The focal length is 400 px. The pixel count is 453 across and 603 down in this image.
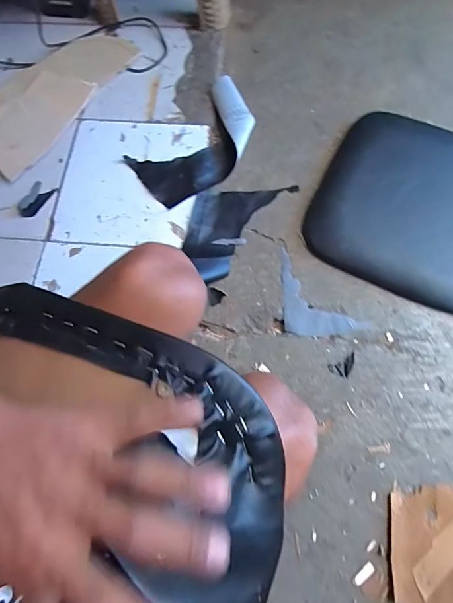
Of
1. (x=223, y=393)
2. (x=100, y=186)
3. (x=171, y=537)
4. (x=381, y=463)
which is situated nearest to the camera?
(x=171, y=537)

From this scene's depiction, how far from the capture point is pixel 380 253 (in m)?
0.72

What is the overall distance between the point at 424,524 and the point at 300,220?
1.708 feet

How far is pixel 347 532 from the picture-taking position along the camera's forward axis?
24.89 inches

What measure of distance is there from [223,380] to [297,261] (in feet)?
1.46

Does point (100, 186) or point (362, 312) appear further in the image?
point (100, 186)

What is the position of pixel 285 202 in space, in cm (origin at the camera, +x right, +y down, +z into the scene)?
(12.0, -20.5, 78.2)

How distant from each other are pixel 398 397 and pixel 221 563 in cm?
51.7

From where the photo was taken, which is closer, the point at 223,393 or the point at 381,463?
the point at 223,393

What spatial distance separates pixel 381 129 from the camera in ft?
2.52

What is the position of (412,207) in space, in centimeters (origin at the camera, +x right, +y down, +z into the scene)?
(34.7, -18.0, 71.5)

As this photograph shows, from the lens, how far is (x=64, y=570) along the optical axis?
22.9 cm

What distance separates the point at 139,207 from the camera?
78.7cm

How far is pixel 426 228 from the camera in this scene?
2.325 feet

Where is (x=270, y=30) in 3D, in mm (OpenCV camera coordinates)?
(109, -662, 887)

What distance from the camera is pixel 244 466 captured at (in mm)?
349

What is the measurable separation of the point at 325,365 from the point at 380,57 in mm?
718

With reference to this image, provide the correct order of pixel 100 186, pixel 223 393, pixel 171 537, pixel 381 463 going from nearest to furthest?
pixel 171 537, pixel 223 393, pixel 381 463, pixel 100 186

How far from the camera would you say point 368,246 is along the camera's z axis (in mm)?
724

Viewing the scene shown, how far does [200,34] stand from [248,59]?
0.450 feet

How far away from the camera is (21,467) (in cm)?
24.1

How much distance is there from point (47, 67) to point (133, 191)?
39.8 cm

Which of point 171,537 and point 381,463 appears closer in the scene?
point 171,537
